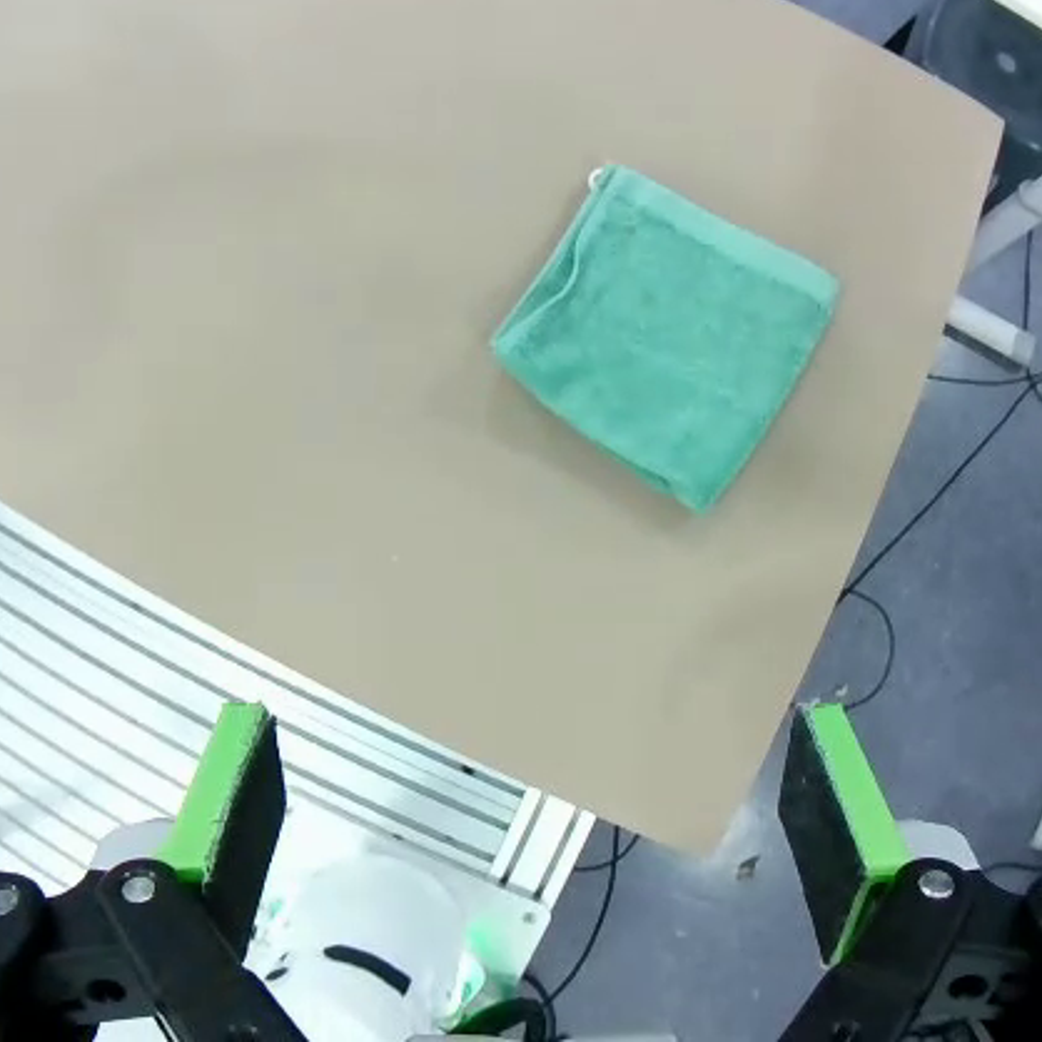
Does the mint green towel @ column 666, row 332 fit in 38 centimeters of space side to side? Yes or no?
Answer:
yes
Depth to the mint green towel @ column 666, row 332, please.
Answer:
56.0 centimeters
